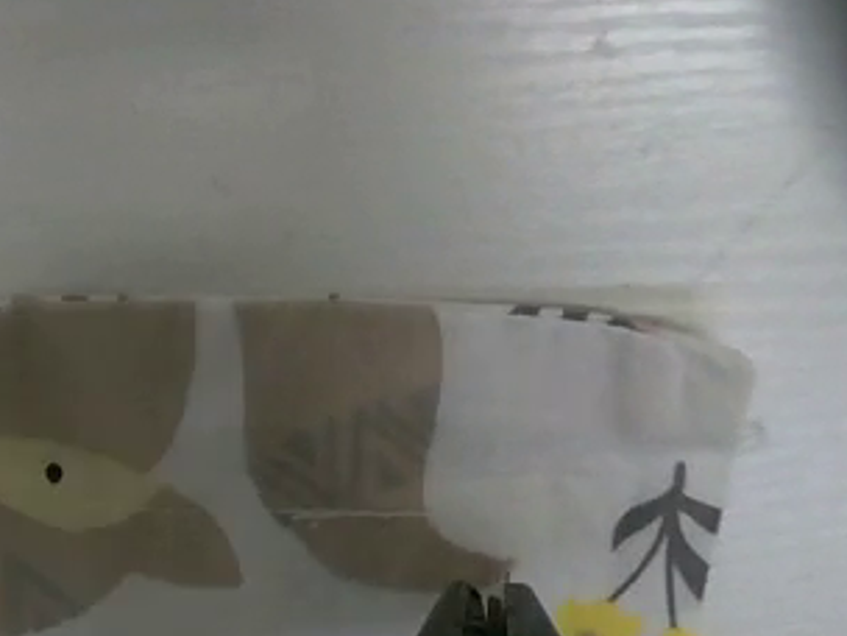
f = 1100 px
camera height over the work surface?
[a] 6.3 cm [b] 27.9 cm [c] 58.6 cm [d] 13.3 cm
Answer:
[d]
